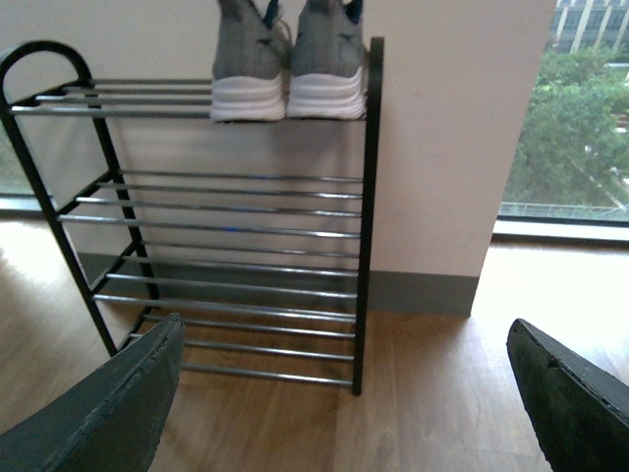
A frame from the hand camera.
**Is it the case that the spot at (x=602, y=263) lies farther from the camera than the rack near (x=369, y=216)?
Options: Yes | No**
Yes

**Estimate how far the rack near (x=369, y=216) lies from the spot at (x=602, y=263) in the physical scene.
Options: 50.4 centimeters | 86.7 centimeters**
86.7 centimeters

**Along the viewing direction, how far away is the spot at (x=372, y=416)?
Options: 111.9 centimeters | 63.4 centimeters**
63.4 centimeters

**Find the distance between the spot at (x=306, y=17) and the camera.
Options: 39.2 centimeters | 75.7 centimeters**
39.2 centimeters

